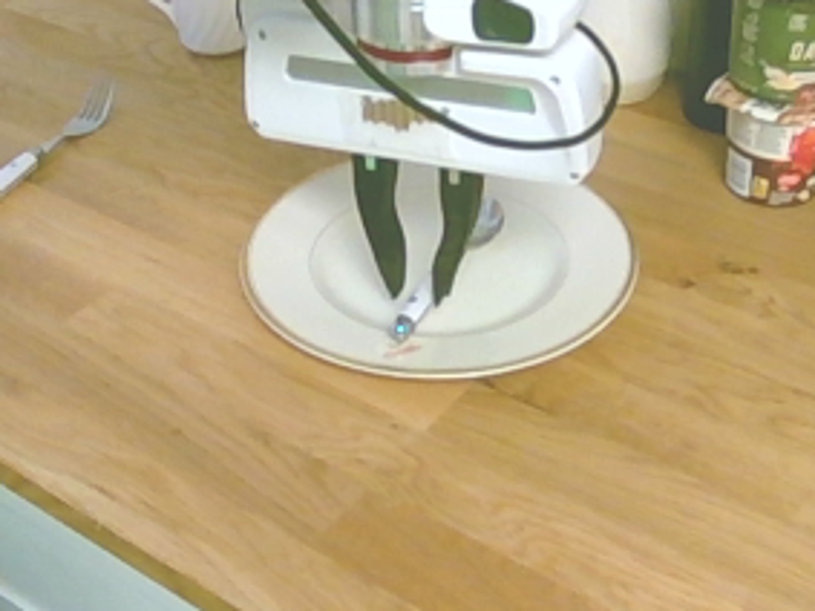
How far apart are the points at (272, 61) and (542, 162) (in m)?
0.16
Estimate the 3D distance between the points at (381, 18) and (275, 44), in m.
0.09
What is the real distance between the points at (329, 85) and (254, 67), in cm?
4.5
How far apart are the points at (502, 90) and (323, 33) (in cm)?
9.9
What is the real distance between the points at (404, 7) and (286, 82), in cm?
10.4
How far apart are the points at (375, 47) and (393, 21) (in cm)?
3.0
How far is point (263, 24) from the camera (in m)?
0.60
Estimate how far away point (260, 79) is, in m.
0.62
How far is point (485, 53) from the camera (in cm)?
55.9
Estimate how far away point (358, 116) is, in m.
0.62
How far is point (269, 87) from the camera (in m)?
0.63
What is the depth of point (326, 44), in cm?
59.9
